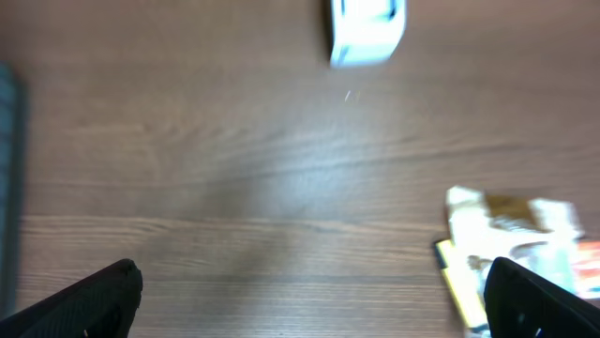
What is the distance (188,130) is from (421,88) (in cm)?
33.5

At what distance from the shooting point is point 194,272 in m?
0.39

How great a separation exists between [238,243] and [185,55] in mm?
263

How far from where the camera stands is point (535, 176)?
1.484ft

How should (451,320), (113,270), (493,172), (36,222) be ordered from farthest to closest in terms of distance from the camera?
(493,172) → (451,320) → (36,222) → (113,270)

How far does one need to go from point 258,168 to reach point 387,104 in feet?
0.68

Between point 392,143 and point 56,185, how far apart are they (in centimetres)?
44.5

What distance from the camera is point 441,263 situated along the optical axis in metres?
0.42

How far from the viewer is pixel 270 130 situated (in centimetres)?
41.6

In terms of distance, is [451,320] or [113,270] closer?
[113,270]

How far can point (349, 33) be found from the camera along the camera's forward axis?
0.38 meters

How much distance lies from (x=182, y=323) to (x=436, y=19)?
1.828 feet

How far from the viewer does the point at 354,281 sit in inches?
16.11

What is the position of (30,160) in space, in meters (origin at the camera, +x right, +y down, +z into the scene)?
(-0.342, -0.012, 0.380)

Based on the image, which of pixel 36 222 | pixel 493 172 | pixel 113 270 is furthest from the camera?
pixel 493 172

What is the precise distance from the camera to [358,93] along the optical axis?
43.5cm

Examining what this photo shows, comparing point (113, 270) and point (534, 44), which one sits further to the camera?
point (534, 44)

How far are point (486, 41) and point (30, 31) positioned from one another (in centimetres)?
64.3

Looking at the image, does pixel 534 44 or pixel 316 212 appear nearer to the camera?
pixel 316 212

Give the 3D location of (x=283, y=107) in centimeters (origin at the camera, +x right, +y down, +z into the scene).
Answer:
(-2.4, -8.6, 42.1)

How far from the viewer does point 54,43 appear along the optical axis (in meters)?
0.40

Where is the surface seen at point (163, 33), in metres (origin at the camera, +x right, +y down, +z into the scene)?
(-0.188, -0.186, 0.413)

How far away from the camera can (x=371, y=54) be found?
1.360ft
